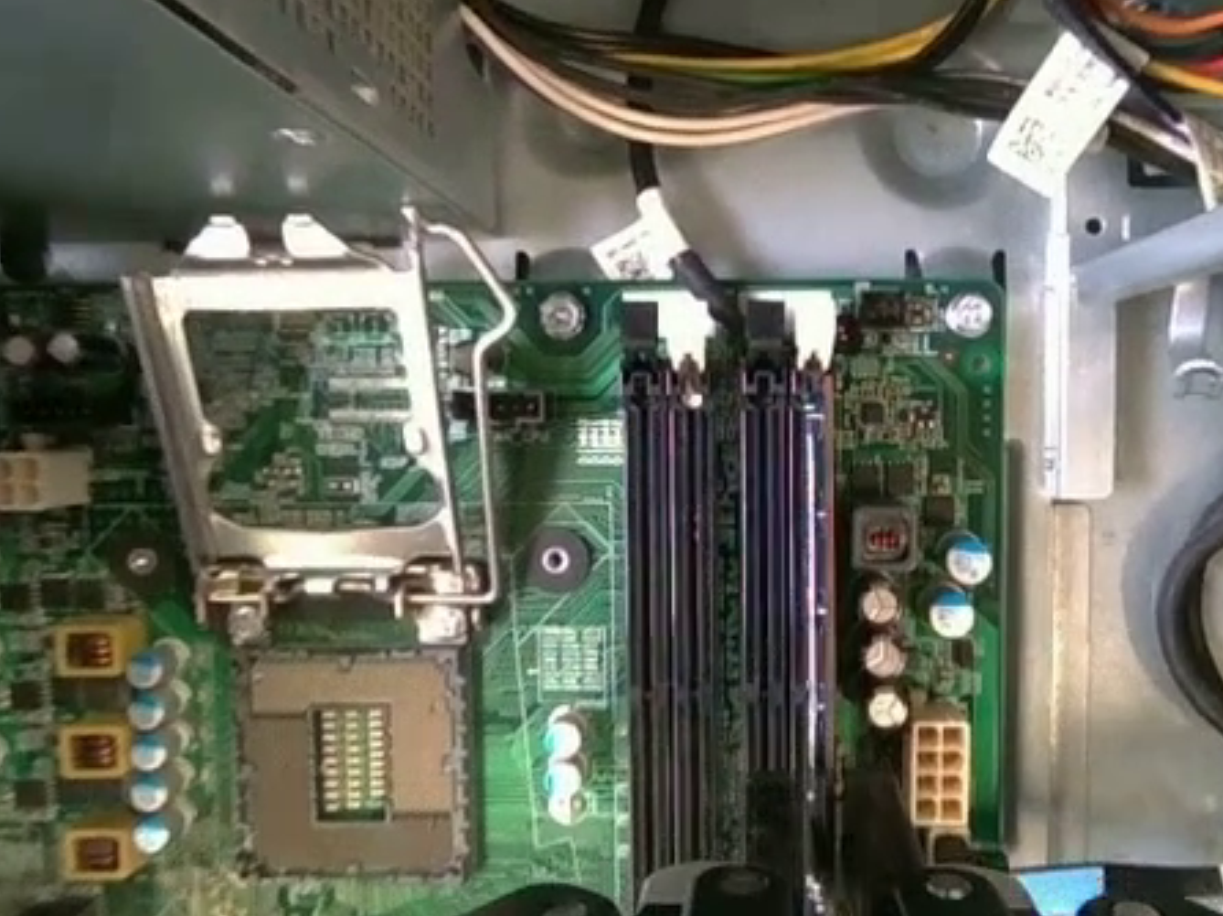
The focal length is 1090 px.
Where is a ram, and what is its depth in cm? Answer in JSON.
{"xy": [815, 654], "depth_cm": 16.9}
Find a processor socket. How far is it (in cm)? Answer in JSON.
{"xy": [355, 750], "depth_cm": 19.6}
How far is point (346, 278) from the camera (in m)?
0.167
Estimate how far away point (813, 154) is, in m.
0.201
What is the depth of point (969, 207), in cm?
20.2
